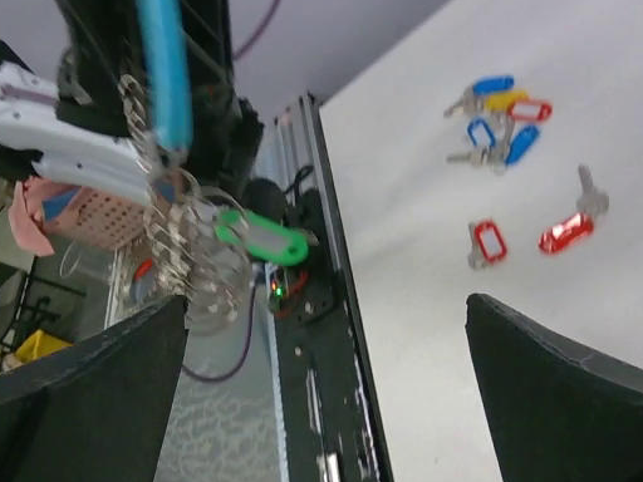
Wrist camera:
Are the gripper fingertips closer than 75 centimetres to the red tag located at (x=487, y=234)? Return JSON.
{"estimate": true}
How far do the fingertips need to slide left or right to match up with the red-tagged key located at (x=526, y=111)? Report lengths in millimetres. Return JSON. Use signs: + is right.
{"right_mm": 206}
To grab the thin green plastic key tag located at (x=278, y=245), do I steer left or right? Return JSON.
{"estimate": "left"}
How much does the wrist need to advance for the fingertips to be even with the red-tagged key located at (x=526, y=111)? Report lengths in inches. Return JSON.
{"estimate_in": 13.8}
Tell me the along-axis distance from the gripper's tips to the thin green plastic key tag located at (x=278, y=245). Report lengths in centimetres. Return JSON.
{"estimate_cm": 26.8}
